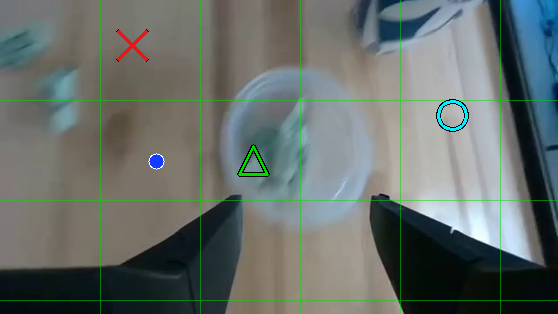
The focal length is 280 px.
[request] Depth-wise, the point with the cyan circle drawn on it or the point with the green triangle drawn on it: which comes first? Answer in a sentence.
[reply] Of the point with the cyan circle drawn on it and the point with the green triangle drawn on it, the camera is closer to the point with the green triangle drawn on it.
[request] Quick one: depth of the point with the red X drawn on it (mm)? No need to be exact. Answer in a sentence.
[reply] As far as I can tell, the point with the red X drawn on it is 205 millimetres from the camera.
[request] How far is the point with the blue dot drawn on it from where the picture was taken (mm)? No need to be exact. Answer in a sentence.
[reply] The point with the blue dot drawn on it sits 197 millimetres from the camera.
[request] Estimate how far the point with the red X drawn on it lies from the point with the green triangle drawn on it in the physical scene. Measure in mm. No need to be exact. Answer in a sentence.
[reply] The distance separating the point with the green triangle drawn on it and the point with the red X drawn on it is roughly 123 millimetres.
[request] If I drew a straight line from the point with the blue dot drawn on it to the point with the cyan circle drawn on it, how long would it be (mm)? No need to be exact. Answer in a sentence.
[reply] Straight-line distance, the point with the blue dot drawn on it to the point with the cyan circle drawn on it: 326 millimetres.
